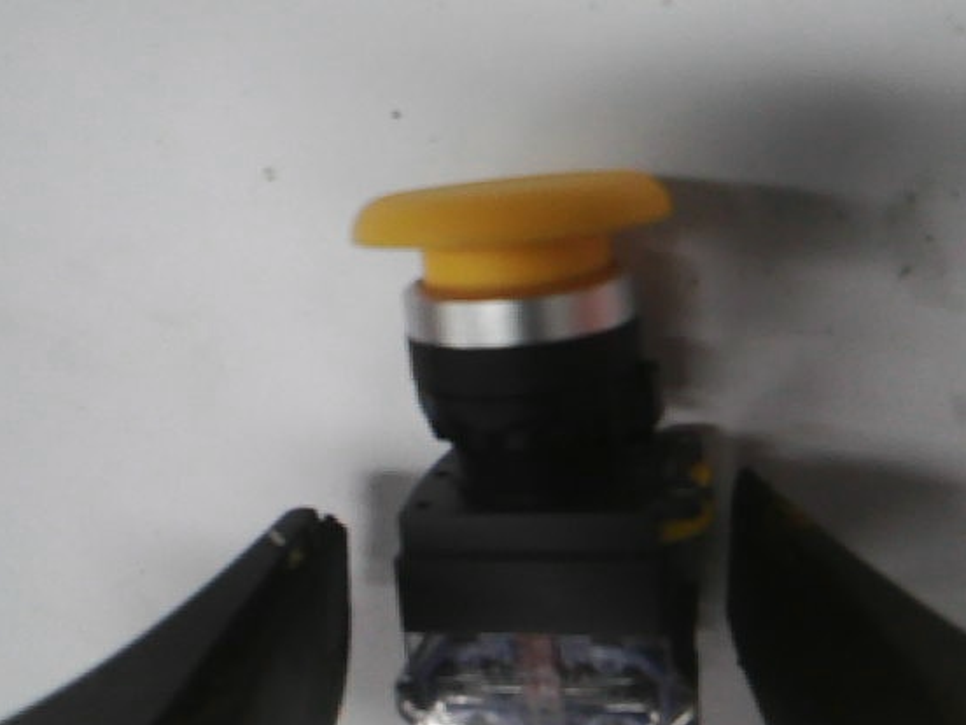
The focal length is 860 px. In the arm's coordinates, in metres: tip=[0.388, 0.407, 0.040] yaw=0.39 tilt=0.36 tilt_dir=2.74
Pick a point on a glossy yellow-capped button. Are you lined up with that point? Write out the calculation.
Glossy yellow-capped button: pixel (532, 457)
Going straight down, the gripper lands at: (540, 566)
Error right in the picture ≈ 0.004 m
Error up in the picture ≈ 0.019 m
Picture right, in the arm's axes = (cos(yaw), sin(yaw)) = (cos(0.39), sin(0.39)) = (0.925, 0.380)
Picture up, in the arm's axes = (-sin(yaw), cos(yaw)) = (-0.380, 0.925)
Move = error right × picture right + error up × picture up = 0.004 × (0.925, 0.380) + 0.019 × (-0.380, 0.925) = (-0.004, 0.019) m
Target = tip + move = (0.388, 0.407) + (-0.004, 0.019) = (0.384, 0.426) m
Length of the move = √((-0.004)² + 0.019²) = 0.019 m
Lined up (within 0.02 m)? 0.019 < 0.02, so yes
